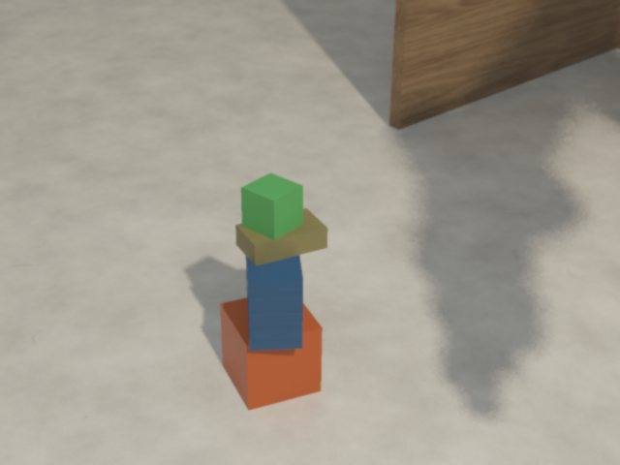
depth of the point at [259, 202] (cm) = 57.0
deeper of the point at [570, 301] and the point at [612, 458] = point at [570, 301]
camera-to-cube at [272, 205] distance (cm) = 56.3
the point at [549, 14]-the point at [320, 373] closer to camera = point at [320, 373]
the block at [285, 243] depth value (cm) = 57.8
